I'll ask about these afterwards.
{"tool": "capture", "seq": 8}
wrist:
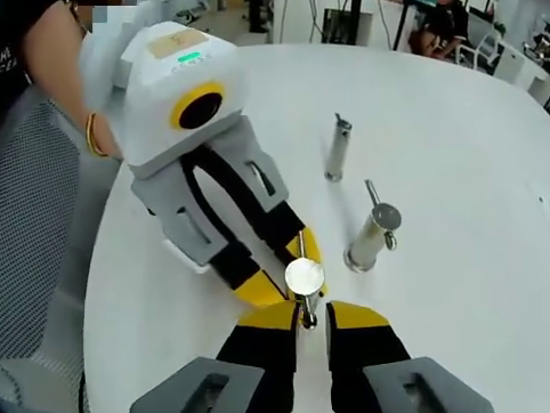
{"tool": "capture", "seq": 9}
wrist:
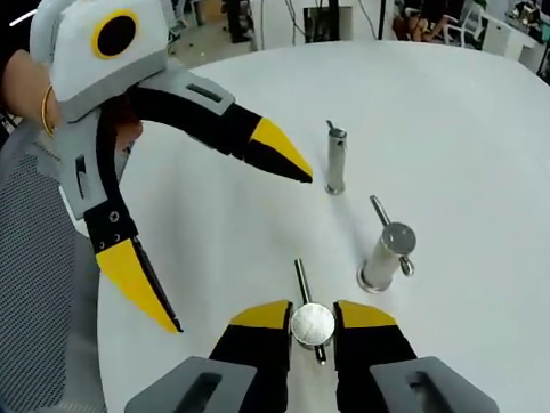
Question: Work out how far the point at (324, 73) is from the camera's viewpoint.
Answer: 0.346 metres.

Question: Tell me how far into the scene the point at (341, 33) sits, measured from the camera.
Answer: 1.588 metres.

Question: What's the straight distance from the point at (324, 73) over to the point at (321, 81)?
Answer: 0.033 metres.

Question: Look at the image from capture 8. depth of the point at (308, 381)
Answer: 0.133 metres.

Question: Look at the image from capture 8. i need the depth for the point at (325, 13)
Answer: 1.461 metres.

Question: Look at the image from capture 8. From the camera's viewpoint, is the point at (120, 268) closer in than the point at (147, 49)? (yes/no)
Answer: No.

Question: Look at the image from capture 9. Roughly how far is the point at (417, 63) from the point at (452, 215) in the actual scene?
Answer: 0.363 metres.

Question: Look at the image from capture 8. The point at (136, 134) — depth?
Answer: 0.084 metres.

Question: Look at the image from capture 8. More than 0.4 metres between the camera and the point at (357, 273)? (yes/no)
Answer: No.

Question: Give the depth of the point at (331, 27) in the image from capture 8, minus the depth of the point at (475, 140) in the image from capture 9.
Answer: 1.587 metres.

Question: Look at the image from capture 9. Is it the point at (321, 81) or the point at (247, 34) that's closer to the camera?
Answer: The point at (321, 81).

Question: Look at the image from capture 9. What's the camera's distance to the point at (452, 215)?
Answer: 0.175 metres.

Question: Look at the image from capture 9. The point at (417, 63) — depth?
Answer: 0.356 metres.

